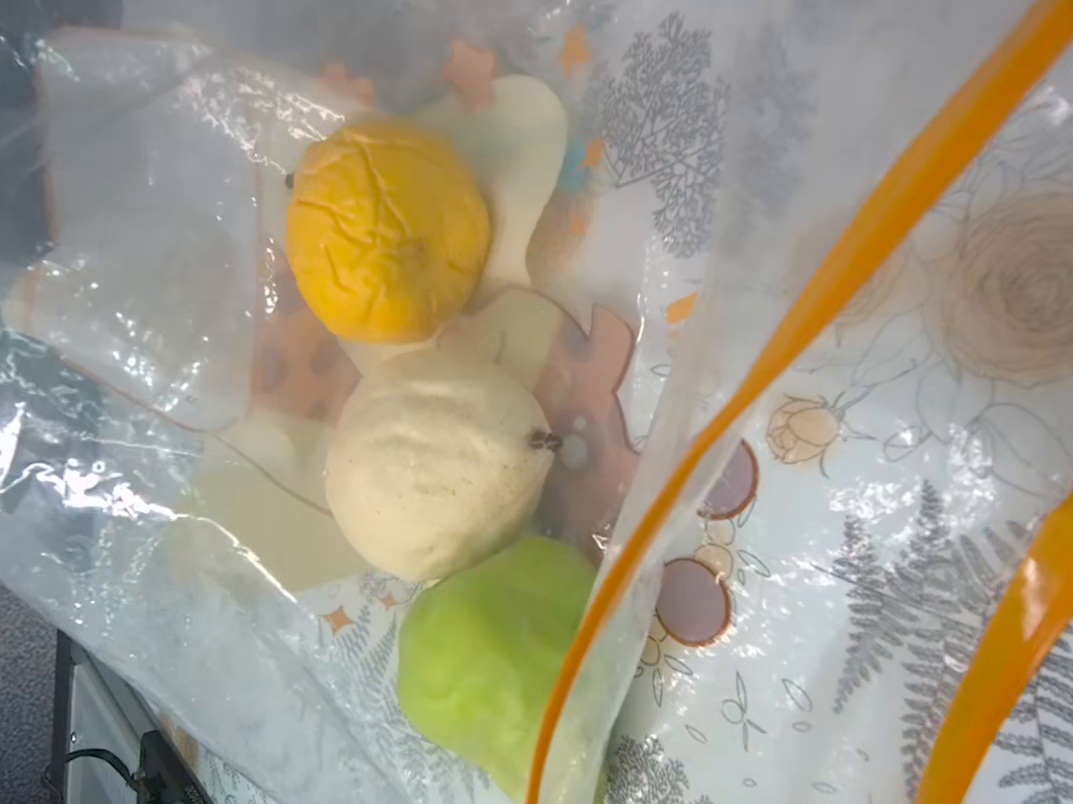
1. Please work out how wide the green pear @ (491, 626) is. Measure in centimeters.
approx. 4.7 centimeters
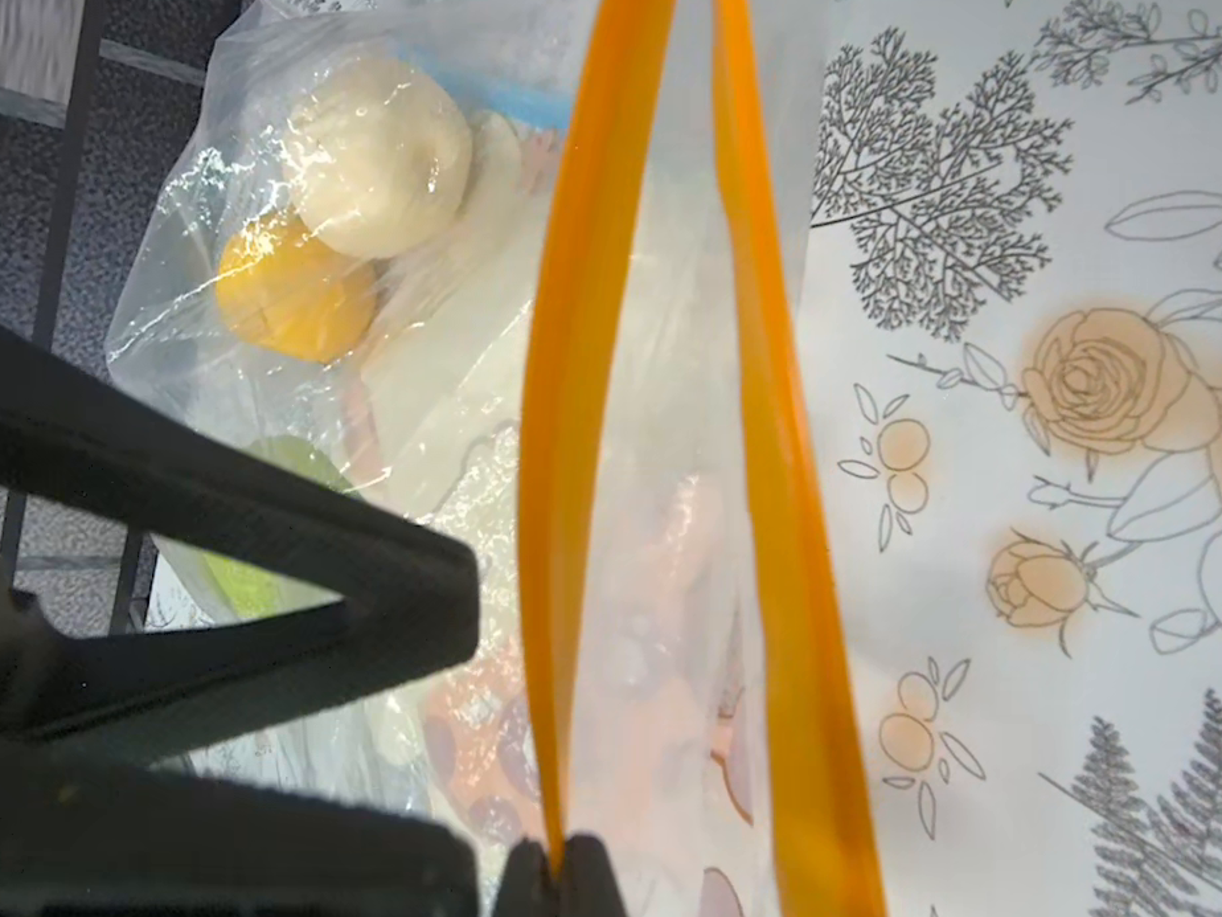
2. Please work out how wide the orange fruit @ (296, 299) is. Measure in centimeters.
approx. 6.0 centimeters
